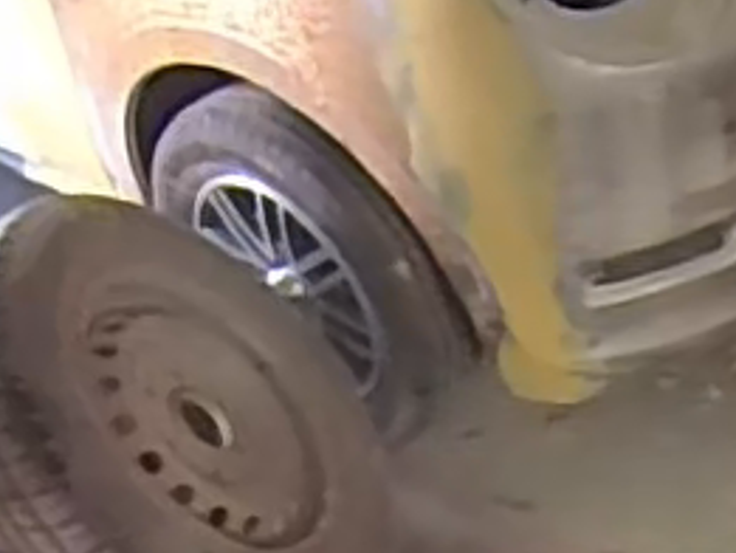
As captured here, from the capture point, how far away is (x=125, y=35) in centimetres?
215.2

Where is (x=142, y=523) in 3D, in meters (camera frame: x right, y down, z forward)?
(-0.228, 0.252, 1.651)

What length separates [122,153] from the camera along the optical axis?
2.311 meters

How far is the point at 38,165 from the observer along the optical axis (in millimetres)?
2665

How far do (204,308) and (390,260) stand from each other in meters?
0.240

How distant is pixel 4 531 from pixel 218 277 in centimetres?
53.2

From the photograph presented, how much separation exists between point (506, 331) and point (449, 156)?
0.244 m

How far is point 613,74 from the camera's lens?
1.768 metres

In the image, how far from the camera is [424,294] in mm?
2055

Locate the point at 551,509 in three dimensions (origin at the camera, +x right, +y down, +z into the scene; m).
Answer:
(0.246, 0.312, 2.126)

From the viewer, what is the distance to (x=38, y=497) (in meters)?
1.639

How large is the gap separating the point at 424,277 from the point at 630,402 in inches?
14.88

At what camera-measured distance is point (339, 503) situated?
199.2 centimetres

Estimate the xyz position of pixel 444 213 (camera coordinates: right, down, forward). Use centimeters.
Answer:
(8.9, -7.2, 185.4)

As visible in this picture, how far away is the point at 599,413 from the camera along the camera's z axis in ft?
7.286

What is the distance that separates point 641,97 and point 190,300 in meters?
0.619

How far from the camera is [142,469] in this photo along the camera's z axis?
1758 mm

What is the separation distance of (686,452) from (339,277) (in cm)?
52.4
